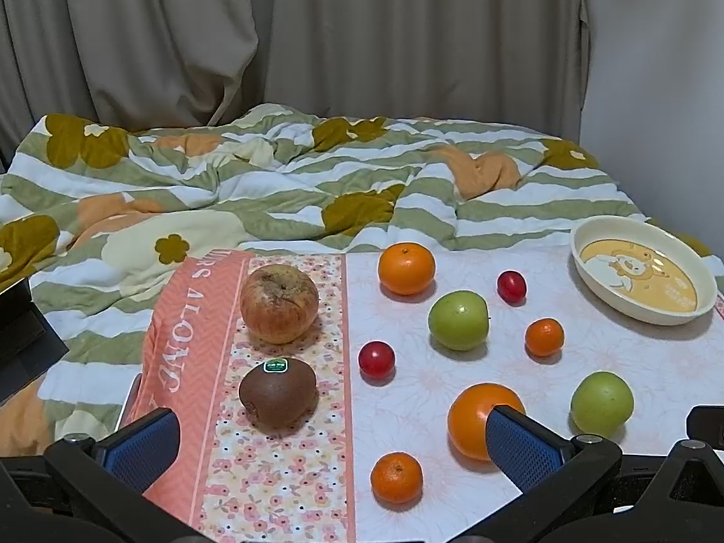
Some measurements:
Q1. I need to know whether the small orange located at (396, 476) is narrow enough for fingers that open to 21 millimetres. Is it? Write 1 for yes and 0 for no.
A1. 0

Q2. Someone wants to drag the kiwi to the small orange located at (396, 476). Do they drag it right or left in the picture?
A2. Right

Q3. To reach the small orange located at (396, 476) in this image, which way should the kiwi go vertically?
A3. Down

